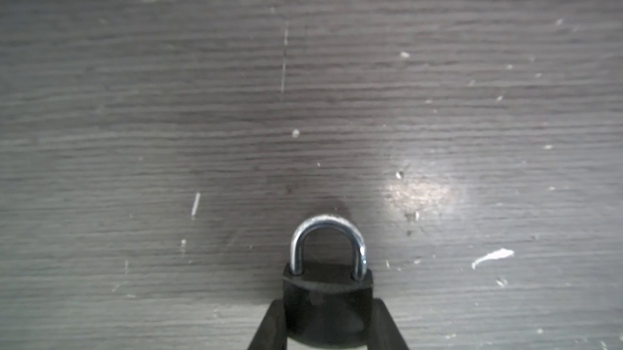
> How far should the jaws open to grab the black padlock seen at (327,291)?
3.2 cm
> Quick question, how long is the black padlock seen at (327,291)?
4.7 cm
